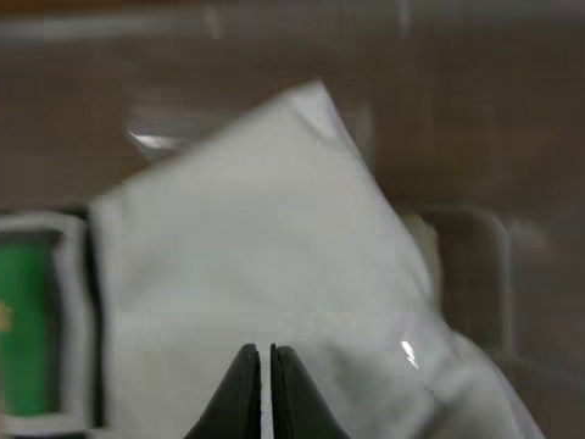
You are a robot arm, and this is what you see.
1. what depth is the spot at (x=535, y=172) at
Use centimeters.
22.4 centimeters
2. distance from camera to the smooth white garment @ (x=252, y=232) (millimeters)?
122 millimeters
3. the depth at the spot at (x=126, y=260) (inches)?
4.9 inches
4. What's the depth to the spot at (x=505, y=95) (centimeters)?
23.7 centimeters
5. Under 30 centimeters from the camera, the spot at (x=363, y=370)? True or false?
true
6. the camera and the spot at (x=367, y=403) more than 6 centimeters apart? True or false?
true
